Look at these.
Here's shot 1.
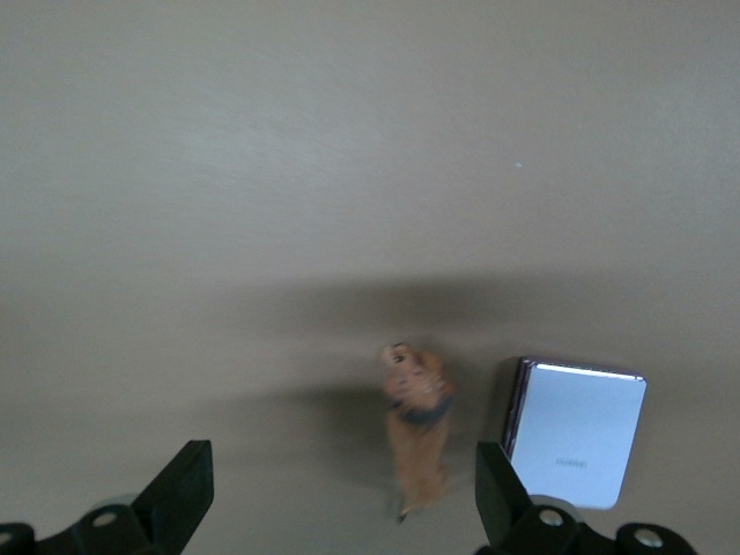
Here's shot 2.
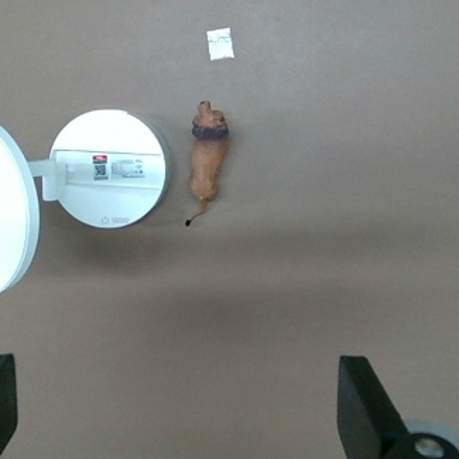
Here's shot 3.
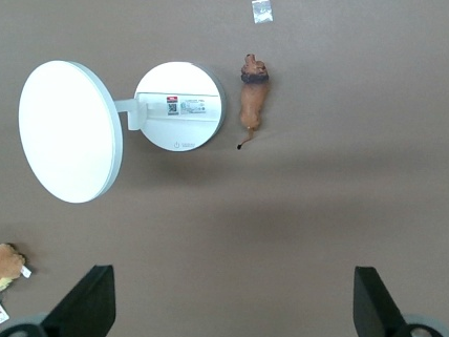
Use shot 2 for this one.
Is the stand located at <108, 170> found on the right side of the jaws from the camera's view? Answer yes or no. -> no
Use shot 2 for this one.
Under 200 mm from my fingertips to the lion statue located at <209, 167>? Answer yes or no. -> no
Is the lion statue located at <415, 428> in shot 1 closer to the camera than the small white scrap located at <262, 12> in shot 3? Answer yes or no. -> yes
